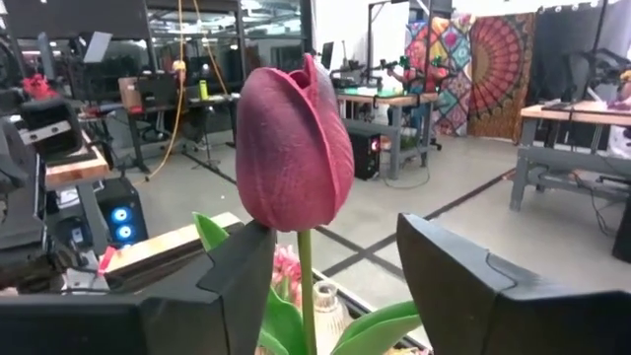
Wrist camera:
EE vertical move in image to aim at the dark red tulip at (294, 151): up
